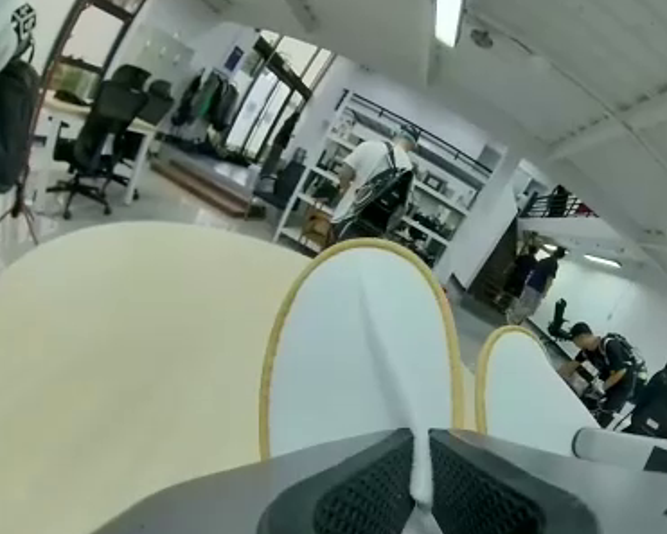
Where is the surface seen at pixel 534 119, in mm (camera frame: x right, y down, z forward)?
(2280, -1907, 2530)

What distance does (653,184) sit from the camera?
1.62m

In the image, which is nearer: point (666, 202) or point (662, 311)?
point (666, 202)

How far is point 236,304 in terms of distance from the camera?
53.7 cm

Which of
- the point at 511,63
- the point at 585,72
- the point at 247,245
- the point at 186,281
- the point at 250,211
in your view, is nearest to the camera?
the point at 186,281

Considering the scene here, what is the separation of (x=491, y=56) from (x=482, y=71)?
1.139ft

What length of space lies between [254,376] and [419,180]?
3.09 metres

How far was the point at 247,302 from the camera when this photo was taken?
55.7 centimetres

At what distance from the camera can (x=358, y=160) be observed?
1900 millimetres

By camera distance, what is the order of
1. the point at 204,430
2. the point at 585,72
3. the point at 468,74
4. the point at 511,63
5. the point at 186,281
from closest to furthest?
1. the point at 204,430
2. the point at 186,281
3. the point at 585,72
4. the point at 511,63
5. the point at 468,74

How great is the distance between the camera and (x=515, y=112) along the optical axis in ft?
8.88

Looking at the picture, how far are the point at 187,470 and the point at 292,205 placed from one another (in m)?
3.33

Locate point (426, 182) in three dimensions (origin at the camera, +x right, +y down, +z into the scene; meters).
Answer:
(1.039, -1.010, 3.003)

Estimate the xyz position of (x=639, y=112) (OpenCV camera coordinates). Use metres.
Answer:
(2.167, -1.326, 1.105)

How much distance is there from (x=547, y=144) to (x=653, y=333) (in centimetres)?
361.1

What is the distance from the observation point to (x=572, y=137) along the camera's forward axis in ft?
7.19

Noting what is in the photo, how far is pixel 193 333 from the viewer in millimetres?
411

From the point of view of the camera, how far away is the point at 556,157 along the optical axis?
2550mm

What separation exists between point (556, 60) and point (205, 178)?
4406 millimetres

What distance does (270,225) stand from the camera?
387.5 cm

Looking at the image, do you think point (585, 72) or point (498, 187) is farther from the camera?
point (498, 187)

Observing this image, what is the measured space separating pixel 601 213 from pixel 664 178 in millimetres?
1432

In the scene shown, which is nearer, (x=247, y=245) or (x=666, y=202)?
(x=247, y=245)
